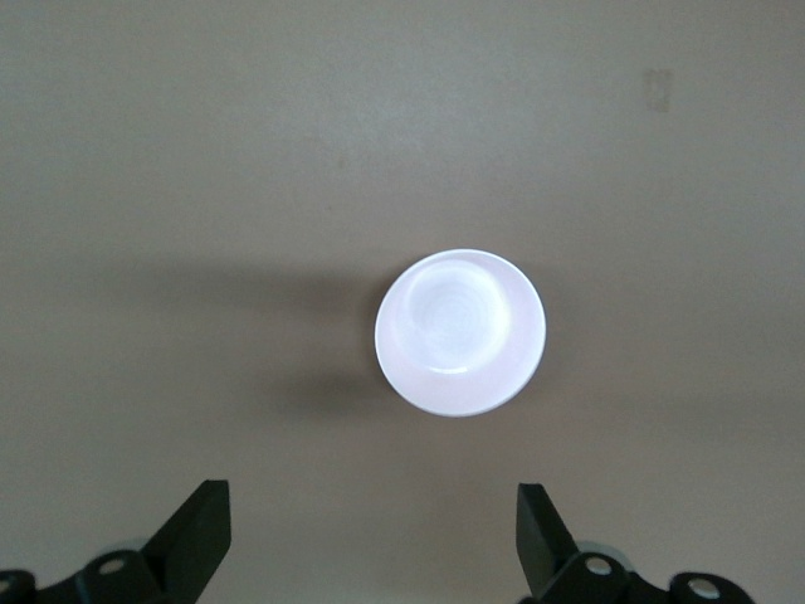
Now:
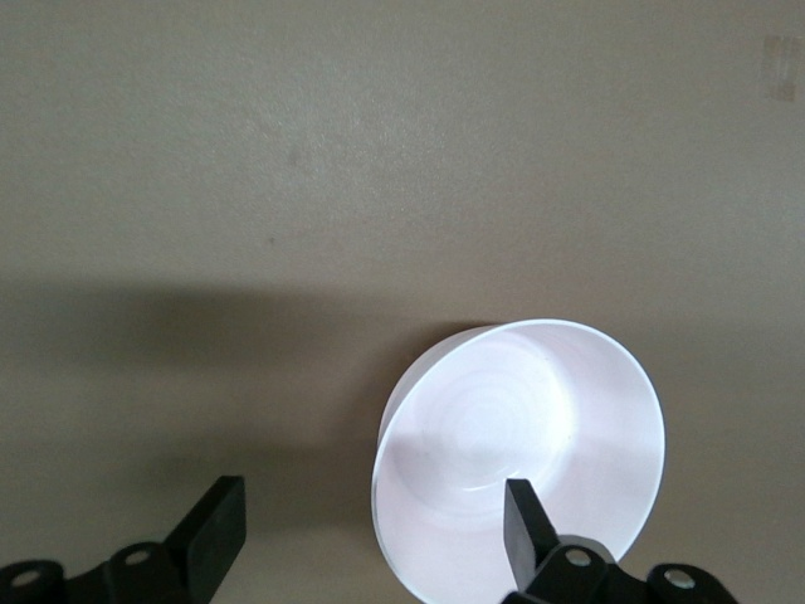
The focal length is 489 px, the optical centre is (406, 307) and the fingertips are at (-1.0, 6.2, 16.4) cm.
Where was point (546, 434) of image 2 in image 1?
[492, 324]
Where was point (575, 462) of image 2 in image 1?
[508, 341]
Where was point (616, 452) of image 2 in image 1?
[525, 335]
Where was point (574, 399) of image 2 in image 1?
[508, 303]
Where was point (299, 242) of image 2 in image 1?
[345, 208]
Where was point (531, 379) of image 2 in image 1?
[480, 290]
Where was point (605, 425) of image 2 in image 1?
[521, 320]
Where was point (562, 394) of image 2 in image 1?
[501, 300]
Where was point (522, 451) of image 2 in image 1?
[477, 333]
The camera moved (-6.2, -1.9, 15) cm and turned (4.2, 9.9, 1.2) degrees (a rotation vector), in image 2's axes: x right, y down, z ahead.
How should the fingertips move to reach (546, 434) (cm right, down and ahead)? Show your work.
Match in image 1: (492, 324)
Lens distortion: small
With the camera's turn undone = (492, 324) rotated by (-4.2, -9.9, -1.2) degrees = (408, 359)
Parallax in x = 408 − 546 = -138 px
Pixels from centre = 408 − 406 = 2 px
Depth = (focal length × move right − pixels from centre × move ahead) ÷ parallax = (489 × (-6.2) − 2 × 15) ÷ (-138) = (-3031.8 − 30) ÷ (-138) = -3061.8 ÷ (-138) = 22.2 cm
Right of the camera = (x − centre x) × depth ÷ focal length = (546 − 406) × 22.2 ÷ 489 = 6.4 cm
Down from the camera = (y − centre y) × depth ÷ focal length = (434 − 307) × 22.2 ÷ 489 = 5.8 cm
Offset = (right, down, depth) − fingertips = (6.4, 5.8, 22.2) − (-1.0, 6.2, 16.4) = (7.4, -0.4, 5.8) cm
Between the fingers? no
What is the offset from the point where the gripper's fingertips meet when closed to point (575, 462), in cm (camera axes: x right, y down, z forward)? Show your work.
Match in image 1: (508, 341)
Lens distortion: small
With the camera's turn undone = (508, 341) rotated by (-4.2, -9.9, -1.2) degrees = (424, 375)
Parallax in x = 424 − 575 = -151 px
Pixels from centre = 424 − 406 = 18 px
Depth = (focal length × move right − pixels from centre × move ahead) ÷ parallax = (489 × (-6.2) − 18 × 15) ÷ (-151) = (-3031.8 − 270) ÷ (-151) = -3301.8 ÷ (-151) = 21.9 cm
Right of the camera = (x − centre x) × depth ÷ focal length = (575 − 406) × 21.9 ÷ 489 = 7.6 cm
Down from the camera = (y − centre y) × depth ÷ focal length = (462 − 307) × 21.9 ÷ 489 = 6.9 cm
Offset = (right, down, depth) − fingertips = (7.6, 6.9, 21.9) − (-1.0, 6.2, 16.4) = (8.6, 0.7, 5.5) cm
Between the fingers? no
